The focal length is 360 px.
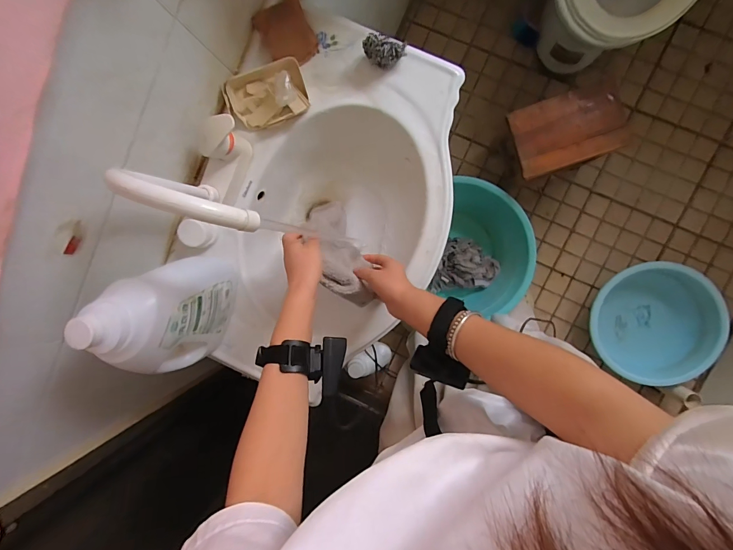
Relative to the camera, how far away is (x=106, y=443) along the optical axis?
0.664 metres

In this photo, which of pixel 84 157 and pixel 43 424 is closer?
pixel 84 157

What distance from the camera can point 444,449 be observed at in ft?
1.067

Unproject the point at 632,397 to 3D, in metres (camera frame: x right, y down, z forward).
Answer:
(0.193, 0.089, 0.261)

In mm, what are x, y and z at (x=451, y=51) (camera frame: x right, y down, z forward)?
(307, -805, 1295)

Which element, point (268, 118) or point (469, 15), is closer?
point (268, 118)

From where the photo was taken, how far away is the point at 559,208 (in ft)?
4.161

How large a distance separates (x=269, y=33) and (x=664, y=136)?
4.341ft

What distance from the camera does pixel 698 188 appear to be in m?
1.218

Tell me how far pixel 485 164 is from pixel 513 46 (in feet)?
1.380

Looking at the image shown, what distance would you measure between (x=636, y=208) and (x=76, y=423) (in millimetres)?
1615

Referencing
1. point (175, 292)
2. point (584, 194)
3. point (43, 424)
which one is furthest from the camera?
point (584, 194)

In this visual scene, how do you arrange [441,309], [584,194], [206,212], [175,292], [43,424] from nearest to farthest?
[206,212]
[441,309]
[175,292]
[43,424]
[584,194]

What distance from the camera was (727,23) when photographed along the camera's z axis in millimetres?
1182

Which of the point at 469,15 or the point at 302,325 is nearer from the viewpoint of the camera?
the point at 302,325

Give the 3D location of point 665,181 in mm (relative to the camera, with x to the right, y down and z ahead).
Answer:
(1021, -320, 1229)

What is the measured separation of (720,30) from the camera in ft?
3.927

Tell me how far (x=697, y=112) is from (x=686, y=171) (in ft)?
0.665

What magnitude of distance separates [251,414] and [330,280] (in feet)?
0.683

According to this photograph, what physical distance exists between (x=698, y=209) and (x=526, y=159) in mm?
707

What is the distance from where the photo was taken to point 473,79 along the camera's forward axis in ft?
4.228

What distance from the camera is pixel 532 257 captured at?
3.613ft

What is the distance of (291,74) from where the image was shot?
0.571 metres
